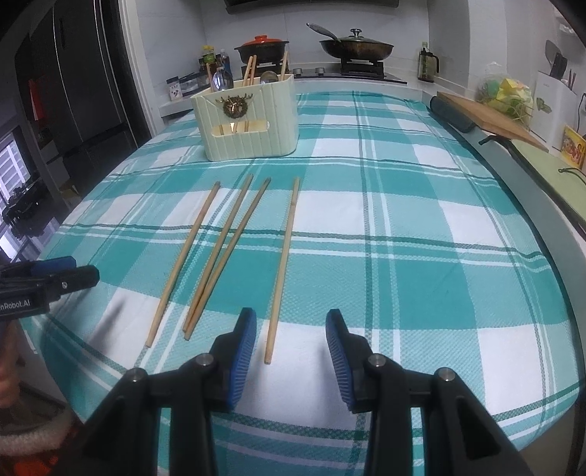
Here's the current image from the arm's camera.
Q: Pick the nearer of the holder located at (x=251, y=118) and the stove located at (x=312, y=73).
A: The holder.
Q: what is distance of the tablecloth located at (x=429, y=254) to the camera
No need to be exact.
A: About 204 millimeters.
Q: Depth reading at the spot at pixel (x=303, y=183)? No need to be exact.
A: About 305 millimeters.
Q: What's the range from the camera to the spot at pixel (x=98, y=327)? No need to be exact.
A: About 168 millimeters.
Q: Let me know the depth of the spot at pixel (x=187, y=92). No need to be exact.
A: About 851 millimeters.
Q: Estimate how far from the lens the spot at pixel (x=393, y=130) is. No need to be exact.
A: About 443 millimeters.
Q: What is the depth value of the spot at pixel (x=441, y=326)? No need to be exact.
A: About 151 millimeters.
